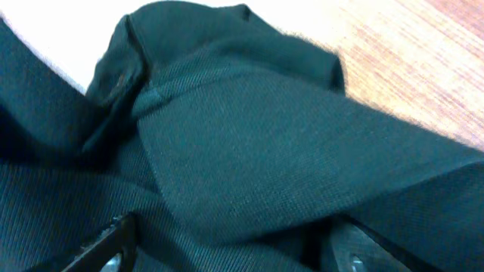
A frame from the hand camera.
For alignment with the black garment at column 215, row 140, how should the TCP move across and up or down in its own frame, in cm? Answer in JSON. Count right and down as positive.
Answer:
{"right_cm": -1, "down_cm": -3}
